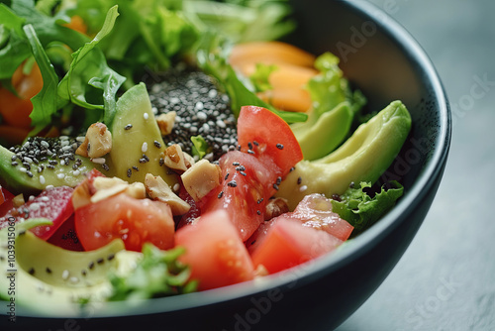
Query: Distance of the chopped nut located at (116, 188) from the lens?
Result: About 31.6 cm.
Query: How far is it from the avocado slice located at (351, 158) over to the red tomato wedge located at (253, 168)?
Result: About 4.5 cm.
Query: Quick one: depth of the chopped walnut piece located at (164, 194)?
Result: About 33.5 cm.
